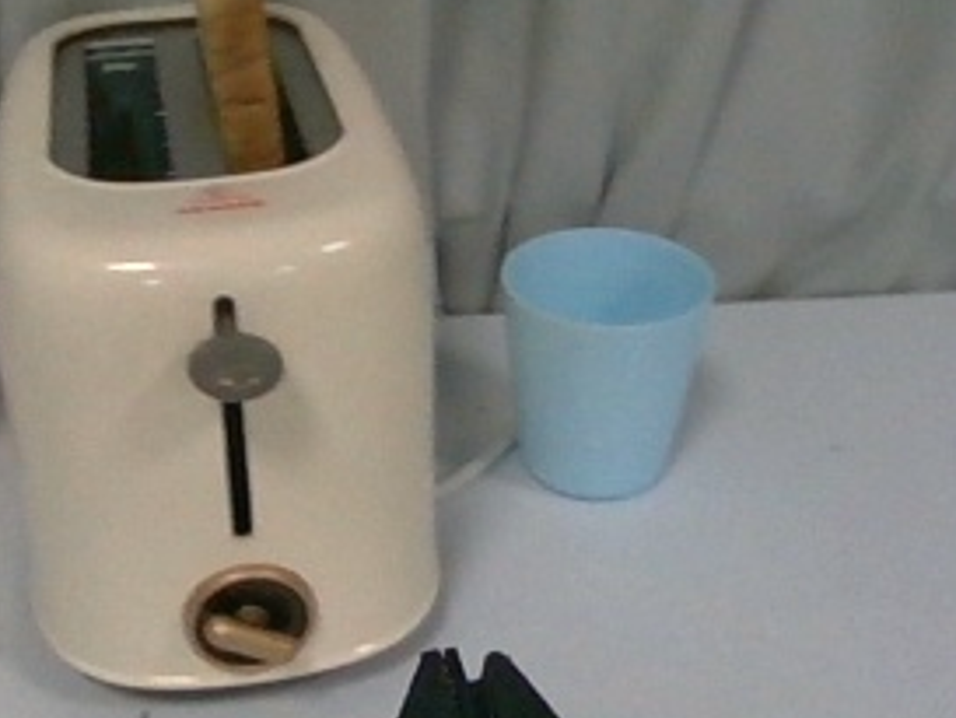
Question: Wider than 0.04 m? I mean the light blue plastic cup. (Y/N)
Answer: Y

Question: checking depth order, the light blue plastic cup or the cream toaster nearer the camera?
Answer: the cream toaster

